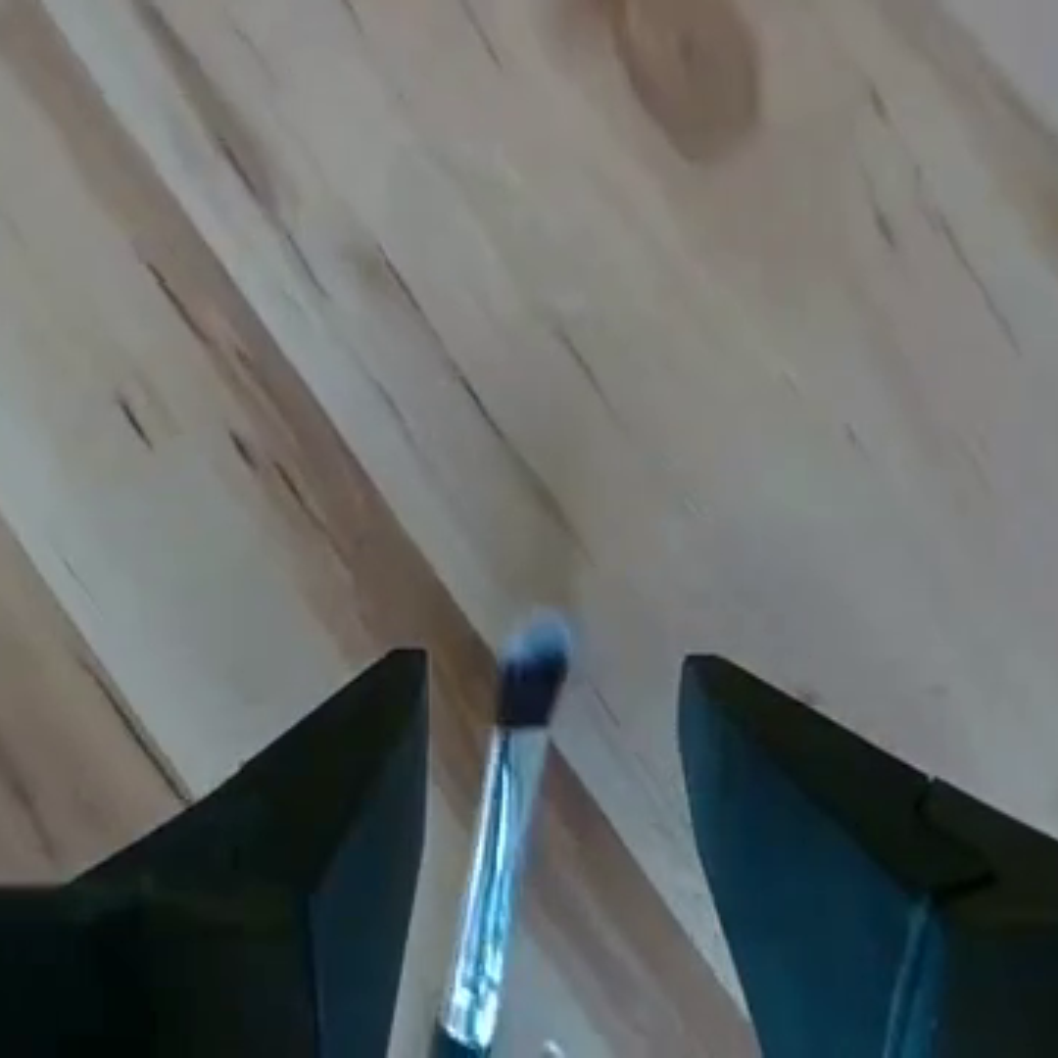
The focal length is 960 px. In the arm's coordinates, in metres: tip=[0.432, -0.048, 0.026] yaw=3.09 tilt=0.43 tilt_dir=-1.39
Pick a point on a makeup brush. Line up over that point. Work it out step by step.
Makeup brush: at (501, 824)
Going straight down, the gripper lands at: (576, 692)
Error right in the image ~ -0.010 m
Error up in the image ~ -0.018 m
Image right, in the arm's axes = (cos(yaw), sin(yaw)) = (cos(3.09), sin(3.09)) = (-0.999, 0.052)
Image up, in the arm's axes = (-sin(yaw), cos(yaw)) = (-0.052, -0.999)
Move = error right * image right + error up * image up = -0.010 * (-0.999, 0.052) + (-0.018) * (-0.052, -0.999) = (0.011, 0.017) m
Target = tip + move = (0.432, -0.048) + (0.011, 0.017) = (0.443, -0.031) m
Distance to move = sqrt(0.011**2 + 0.017**2) = 0.02025 m
Lined up to begin with (within 0.02 m)? 0.02025 >= 0.02, so no
